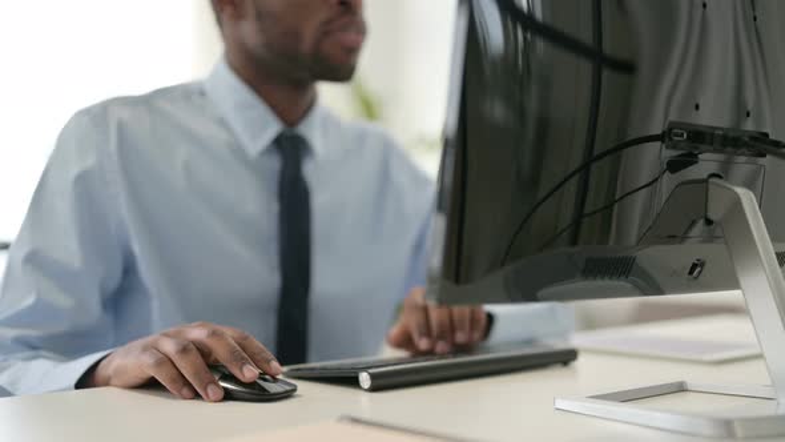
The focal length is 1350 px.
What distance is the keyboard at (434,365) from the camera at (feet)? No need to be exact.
4 feet
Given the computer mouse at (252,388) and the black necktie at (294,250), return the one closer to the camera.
the computer mouse
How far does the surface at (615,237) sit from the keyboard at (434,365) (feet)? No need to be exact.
1 foot
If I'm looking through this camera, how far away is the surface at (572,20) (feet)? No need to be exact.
4 feet
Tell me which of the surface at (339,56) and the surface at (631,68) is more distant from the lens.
the surface at (339,56)
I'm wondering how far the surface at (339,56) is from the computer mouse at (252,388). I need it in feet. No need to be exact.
2 feet
